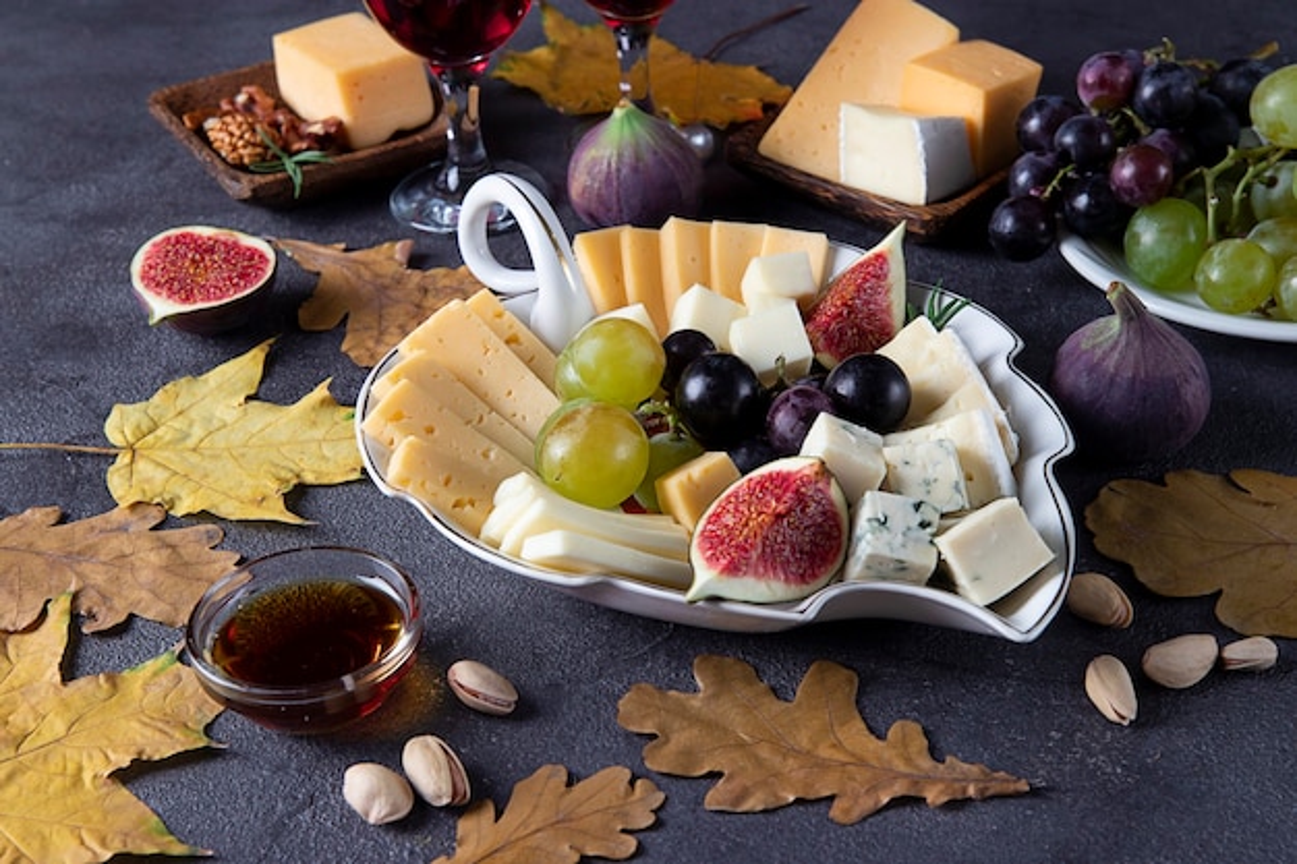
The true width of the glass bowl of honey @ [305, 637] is 78mm.
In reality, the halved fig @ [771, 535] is 44mm wide.
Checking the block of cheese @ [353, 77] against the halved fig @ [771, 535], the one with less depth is the halved fig.
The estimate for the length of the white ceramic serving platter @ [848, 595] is 225mm.
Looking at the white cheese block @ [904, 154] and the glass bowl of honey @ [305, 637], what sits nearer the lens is the glass bowl of honey.
